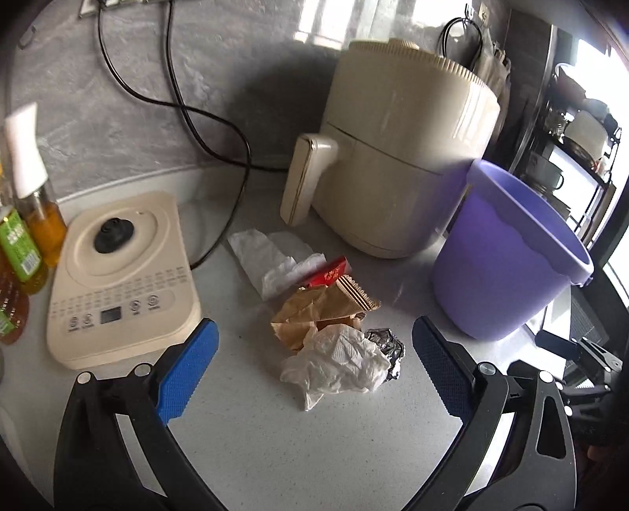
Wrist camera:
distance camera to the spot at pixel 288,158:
0.381 meters.
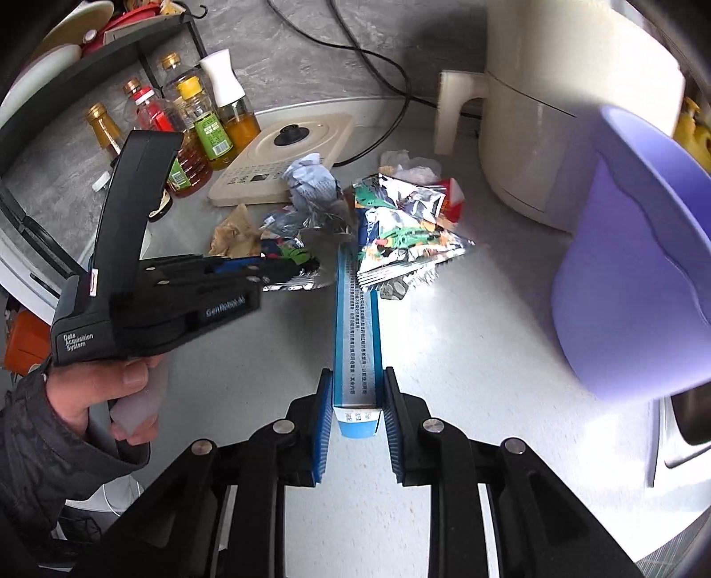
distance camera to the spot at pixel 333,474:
0.163 meters.
